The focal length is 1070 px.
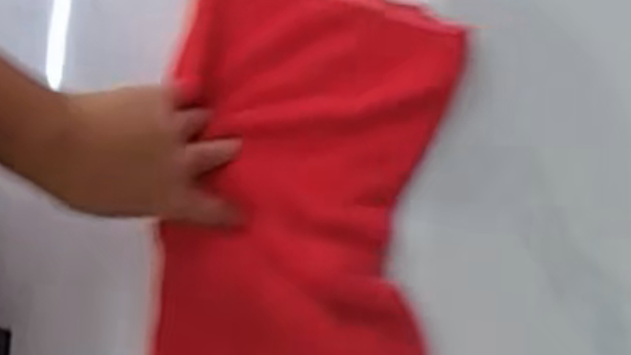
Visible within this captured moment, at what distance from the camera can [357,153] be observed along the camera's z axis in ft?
2.260

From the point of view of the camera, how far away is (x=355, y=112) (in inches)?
27.27

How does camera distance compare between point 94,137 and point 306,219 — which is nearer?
point 94,137

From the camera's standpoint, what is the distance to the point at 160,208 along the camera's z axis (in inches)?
24.23

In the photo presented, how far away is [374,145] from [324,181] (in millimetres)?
39

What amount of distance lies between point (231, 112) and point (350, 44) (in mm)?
89

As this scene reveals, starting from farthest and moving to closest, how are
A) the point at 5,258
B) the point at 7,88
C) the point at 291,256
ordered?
the point at 5,258, the point at 291,256, the point at 7,88

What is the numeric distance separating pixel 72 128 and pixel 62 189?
36mm

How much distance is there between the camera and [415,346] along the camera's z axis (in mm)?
669

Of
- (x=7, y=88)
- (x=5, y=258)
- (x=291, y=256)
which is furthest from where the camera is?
(x=5, y=258)

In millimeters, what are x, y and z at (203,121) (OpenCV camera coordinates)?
(-73, -36, 692)

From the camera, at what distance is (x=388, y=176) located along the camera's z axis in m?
0.688

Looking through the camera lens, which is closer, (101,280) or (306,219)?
(306,219)

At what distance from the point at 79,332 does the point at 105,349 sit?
0.025 metres

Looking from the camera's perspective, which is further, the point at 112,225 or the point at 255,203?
the point at 112,225

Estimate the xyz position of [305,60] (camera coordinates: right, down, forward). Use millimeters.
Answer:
(-7, -76, 698)

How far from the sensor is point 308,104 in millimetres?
695

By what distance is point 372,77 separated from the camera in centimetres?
69.6

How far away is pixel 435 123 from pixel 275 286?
14.7 cm

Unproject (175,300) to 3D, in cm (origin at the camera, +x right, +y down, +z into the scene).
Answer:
(-8.5, 7.5, 64.9)

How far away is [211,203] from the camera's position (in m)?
0.647

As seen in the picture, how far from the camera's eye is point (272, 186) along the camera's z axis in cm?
68.5
